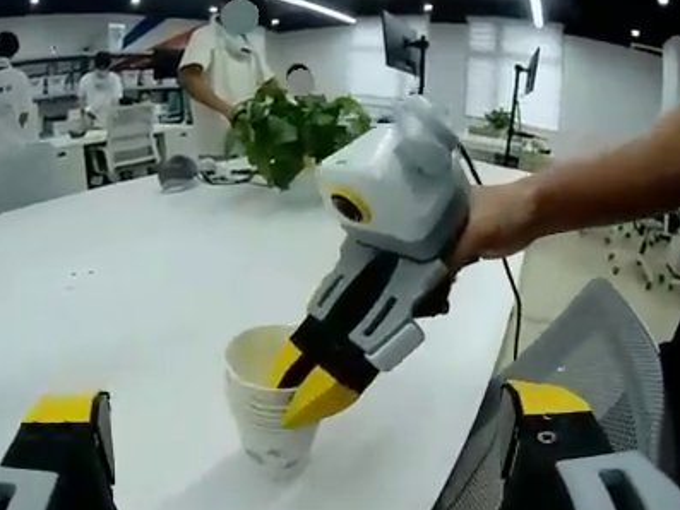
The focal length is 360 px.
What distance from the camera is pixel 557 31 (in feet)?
13.432

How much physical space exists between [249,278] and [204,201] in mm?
460

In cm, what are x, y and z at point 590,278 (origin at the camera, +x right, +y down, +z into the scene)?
(197.3, 22.7, 235.0)

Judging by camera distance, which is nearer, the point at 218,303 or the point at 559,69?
the point at 218,303

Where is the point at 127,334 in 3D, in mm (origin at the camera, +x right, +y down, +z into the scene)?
(-267, 108, 398)

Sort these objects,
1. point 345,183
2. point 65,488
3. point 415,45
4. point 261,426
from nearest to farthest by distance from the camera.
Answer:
1. point 65,488
2. point 345,183
3. point 261,426
4. point 415,45

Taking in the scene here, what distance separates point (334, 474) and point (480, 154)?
397.5 cm

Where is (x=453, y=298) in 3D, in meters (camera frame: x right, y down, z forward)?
(0.179, 0.071, 0.552)

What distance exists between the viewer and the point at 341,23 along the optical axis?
542.5 centimetres

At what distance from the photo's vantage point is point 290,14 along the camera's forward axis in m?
5.528

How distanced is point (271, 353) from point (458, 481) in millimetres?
215

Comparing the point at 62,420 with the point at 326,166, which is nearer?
the point at 62,420

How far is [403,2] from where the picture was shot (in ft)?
15.452

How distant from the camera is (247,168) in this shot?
4.094ft

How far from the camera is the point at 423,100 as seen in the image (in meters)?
0.175

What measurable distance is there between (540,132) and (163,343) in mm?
5882

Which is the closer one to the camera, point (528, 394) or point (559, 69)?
point (528, 394)

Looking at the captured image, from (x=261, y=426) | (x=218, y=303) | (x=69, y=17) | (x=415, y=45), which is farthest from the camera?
(x=69, y=17)

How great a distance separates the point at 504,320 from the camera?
0.494 metres

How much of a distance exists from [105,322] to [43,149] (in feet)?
2.828

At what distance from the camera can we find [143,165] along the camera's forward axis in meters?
2.739

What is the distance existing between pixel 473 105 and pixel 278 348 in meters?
5.826

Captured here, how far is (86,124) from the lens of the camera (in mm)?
2930
